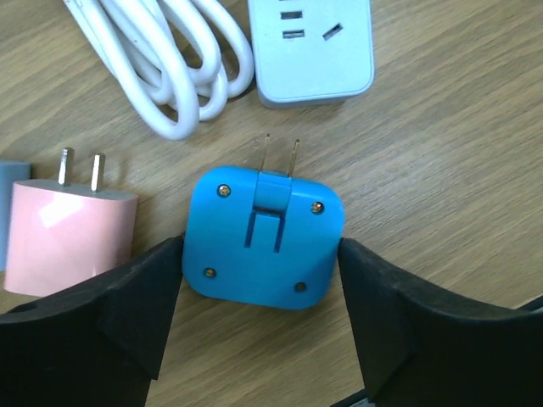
> Work out how much farther the spot at (428,203) lies from the camera than the spot at (386,376) does. (Unit: cm)
approximately 6.9 cm
> camera to the spot at (484,62) distance pls
(Unit: cm)
approximately 15.2 cm
> need distance the spot at (41,209) to the spot at (74,55)
(Unit: cm)
approximately 6.8 cm
> Please report the distance between the lens and the spot at (428,393). (Unit: cm)
approximately 7.1 cm
> Report the depth value at the spot at (207,143). (Unit: cm)
approximately 14.8 cm
> Taking depth into account, what's the distance between the spot at (207,143) and the spot at (484,62) in cm?
approximately 13.3 cm
